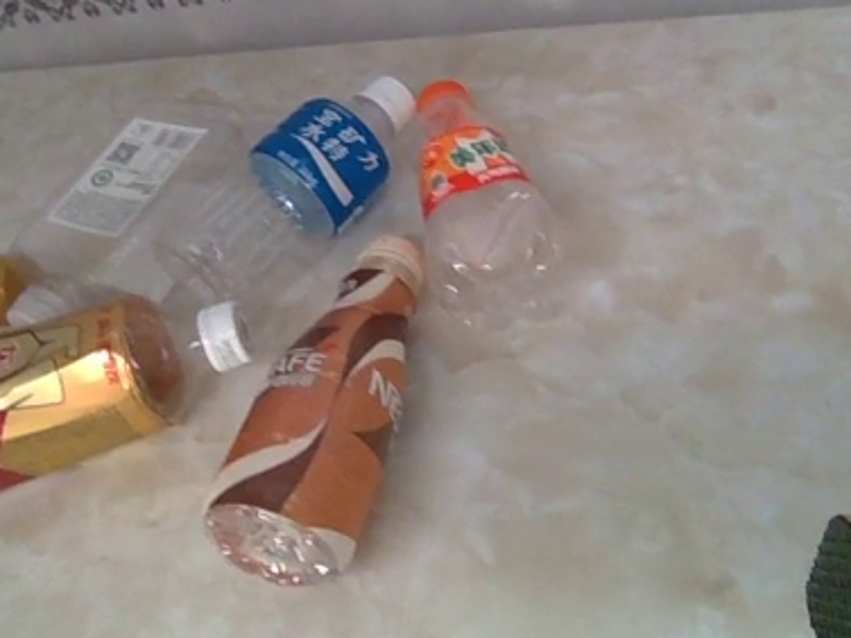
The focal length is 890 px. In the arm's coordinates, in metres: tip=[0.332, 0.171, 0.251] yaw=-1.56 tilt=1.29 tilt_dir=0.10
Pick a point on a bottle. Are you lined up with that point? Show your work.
Bottle: at (297, 485)
Where the gripper would land if it went straight down: below the image
Offset right in the image ≈ -0.084 m
Offset up in the image ≈ 0.125 m
Image right, in the arm's axes = (cos(yaw), sin(yaw)) = (cos(-1.56), sin(-1.56)) = (0.011, -1.000)
Image up, in the arm's axes = (-sin(yaw), cos(yaw)) = (1.000, 0.011)
Move = offset right * image right + offset up * image up = -0.084 * (0.011, -1.000) + 0.125 * (1.000, 0.011) = (0.124, 0.085) m
Target = tip + move = (0.332, 0.171) + (0.124, 0.085) = (0.456, 0.256) m
Distance to move = sqrt(0.124^2 + 0.085^2) = 0.150 m
Lined up (within 0.02 m)? 0.150 >= 0.02, so no
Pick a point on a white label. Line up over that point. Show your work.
White label: at (145, 152)
Where the gripper would land if it went straight down: below the image
Offset right in the image ≈ -0.188 m
Offset up in the image ≈ 0.357 m
Image right, in the arm's axes = (cos(yaw), sin(yaw)) = (cos(-1.56), sin(-1.56)) = (0.011, -1.000)
Image up, in the arm's axes = (-sin(yaw), cos(yaw)) = (1.000, 0.011)
Move = offset right * image right + offset up * image up = -0.188 * (0.011, -1.000) + 0.357 * (1.000, 0.011) = (0.355, 0.192) m
Target = tip + move = (0.332, 0.171) + (0.355, 0.192) = (0.687, 0.363) m
Distance to move = sqrt(0.355^2 + 0.192^2) = 0.404 m
Already lined up (within 0.02 m)? 0.404 >= 0.02, so no
